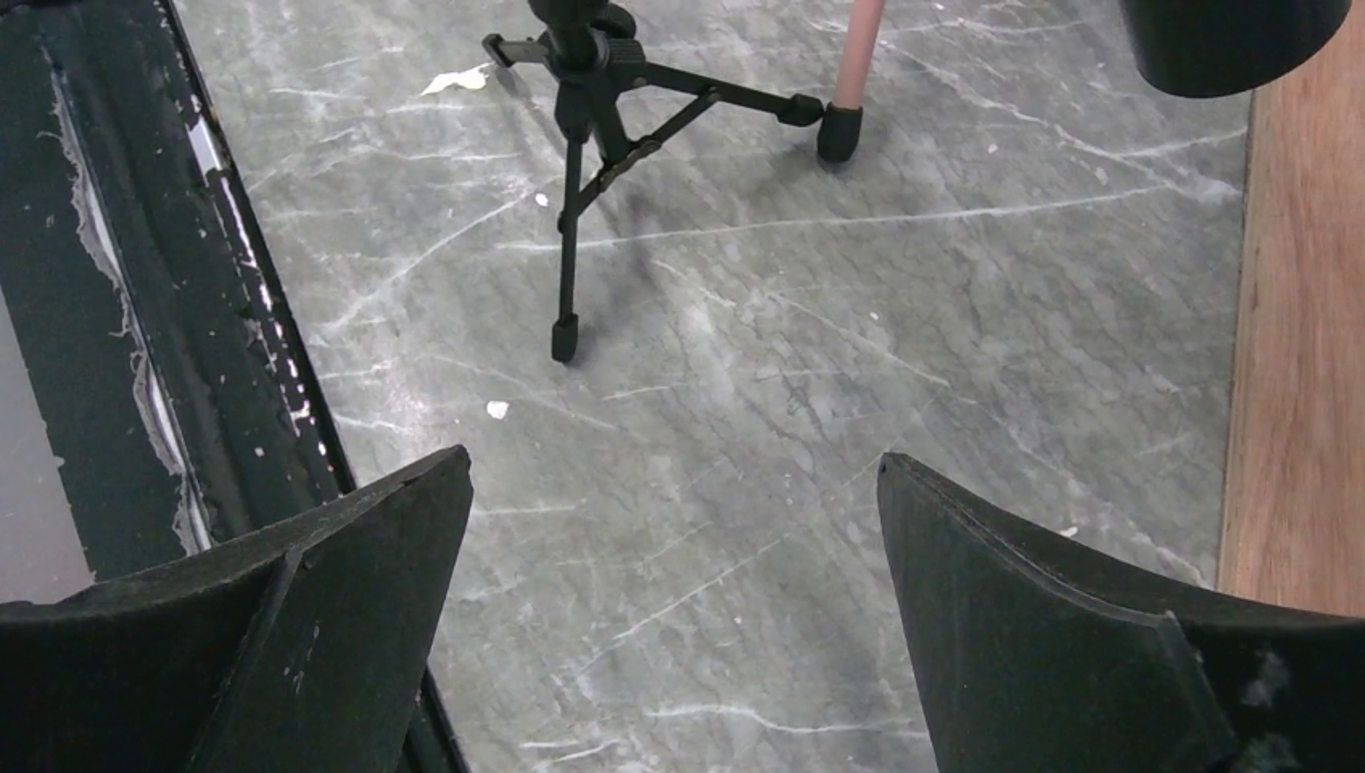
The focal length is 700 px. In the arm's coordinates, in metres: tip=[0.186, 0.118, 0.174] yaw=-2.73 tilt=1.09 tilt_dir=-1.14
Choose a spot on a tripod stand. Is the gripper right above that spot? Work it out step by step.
Tripod stand: pixel (589, 52)
Going straight down, the gripper lands at: (694, 507)
Error right in the image ~ -0.037 m
Error up in the image ~ 0.160 m
Image right, in the arm's axes = (cos(yaw), sin(yaw)) = (cos(-2.73), sin(-2.73)) = (-0.916, -0.400)
Image up, in the arm's axes = (-sin(yaw), cos(yaw)) = (0.400, -0.916)
Move = error right * image right + error up * image up = -0.037 * (-0.916, -0.400) + 0.160 * (0.400, -0.916) = (0.098, -0.132) m
Target = tip + move = (0.186, 0.118) + (0.098, -0.132) = (0.284, -0.014) m
Distance to move = sqrt(0.098**2 + (-0.132)**2) = 0.164 m
Lined up (within 0.02 m)? 0.164 >= 0.02, so no
